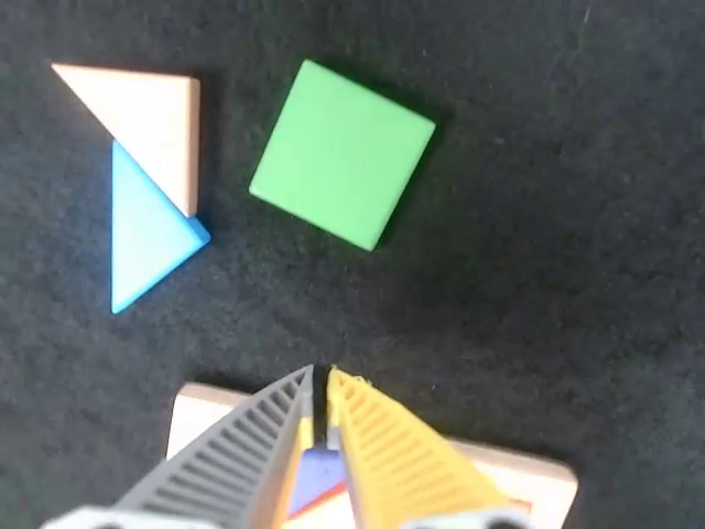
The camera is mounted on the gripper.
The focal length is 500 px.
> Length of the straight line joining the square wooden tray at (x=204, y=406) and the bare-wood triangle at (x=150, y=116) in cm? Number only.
7.4
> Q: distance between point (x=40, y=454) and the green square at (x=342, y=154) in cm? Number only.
12.9
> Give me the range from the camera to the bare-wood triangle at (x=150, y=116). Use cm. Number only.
10.6
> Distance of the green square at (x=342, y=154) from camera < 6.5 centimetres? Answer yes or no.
no
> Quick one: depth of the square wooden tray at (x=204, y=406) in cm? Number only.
13.2
